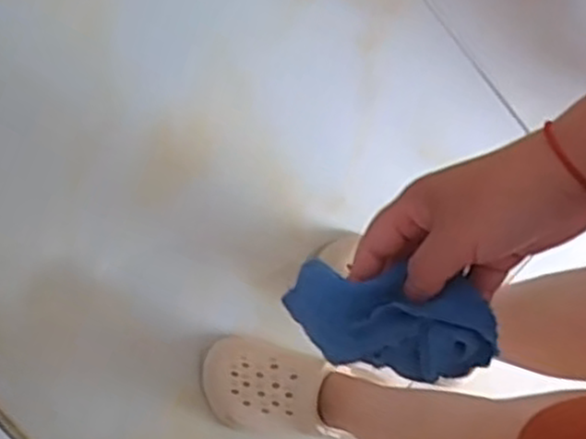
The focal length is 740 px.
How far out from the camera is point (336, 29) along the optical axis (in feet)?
3.463

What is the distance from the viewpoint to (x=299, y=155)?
1.040 metres

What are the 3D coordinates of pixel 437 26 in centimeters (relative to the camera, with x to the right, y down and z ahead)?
(20.0, -26.9, 108.8)

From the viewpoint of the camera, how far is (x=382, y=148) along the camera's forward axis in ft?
3.445

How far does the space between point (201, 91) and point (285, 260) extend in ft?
0.851

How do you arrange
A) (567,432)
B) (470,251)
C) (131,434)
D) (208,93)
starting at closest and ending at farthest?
(470,251) < (567,432) < (131,434) < (208,93)

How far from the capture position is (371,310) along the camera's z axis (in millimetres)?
418

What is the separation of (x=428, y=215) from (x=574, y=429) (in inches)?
9.30

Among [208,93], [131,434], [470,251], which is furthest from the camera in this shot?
[208,93]

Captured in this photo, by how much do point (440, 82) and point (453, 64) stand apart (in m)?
0.031

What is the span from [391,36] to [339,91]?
106 mm

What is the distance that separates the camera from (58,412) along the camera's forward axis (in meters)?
0.871

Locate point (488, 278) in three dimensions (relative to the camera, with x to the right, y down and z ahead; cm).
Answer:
(10.8, 3.4, 42.7)

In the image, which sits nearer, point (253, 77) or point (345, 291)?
point (345, 291)

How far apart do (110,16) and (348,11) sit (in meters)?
0.326

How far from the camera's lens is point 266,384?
88.9 cm

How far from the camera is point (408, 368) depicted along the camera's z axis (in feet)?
1.447

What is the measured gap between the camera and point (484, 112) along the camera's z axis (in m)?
1.095

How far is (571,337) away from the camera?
0.740 meters

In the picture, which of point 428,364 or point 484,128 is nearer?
point 428,364

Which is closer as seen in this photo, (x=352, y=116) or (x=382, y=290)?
(x=382, y=290)

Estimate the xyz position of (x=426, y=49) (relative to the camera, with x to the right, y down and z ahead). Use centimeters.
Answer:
(18.5, -23.7, 108.6)
